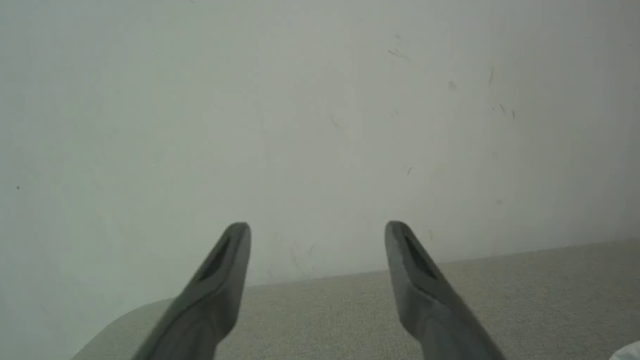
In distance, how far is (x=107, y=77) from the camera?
576 millimetres

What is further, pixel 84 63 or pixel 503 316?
pixel 84 63

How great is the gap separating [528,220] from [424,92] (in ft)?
0.969

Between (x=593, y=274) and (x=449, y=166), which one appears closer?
(x=593, y=274)

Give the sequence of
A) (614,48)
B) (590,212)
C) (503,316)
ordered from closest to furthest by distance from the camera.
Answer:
(503,316)
(614,48)
(590,212)

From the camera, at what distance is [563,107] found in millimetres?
542

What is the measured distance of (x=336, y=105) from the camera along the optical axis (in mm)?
564

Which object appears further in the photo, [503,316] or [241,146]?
[241,146]

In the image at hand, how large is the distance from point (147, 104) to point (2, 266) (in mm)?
477

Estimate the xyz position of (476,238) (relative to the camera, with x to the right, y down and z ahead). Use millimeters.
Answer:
(280, 105, 615)

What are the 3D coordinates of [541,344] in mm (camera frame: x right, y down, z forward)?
(203, 152, 309)

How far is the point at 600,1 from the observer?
1.623ft

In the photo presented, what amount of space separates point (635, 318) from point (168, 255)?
68.6cm

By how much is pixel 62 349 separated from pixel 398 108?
2.805 ft

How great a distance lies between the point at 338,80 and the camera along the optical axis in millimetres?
553

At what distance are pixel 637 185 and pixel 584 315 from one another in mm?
386

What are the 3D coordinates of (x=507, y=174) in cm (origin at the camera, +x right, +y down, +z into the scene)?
(31.6, -1.0, 57.8)

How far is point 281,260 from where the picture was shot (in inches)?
25.69

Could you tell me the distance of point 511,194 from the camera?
0.588 meters

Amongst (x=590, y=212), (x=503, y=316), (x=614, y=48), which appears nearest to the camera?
(x=503, y=316)

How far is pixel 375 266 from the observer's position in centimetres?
64.1

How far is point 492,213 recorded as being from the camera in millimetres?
600

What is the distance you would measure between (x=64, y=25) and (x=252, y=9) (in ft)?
1.012
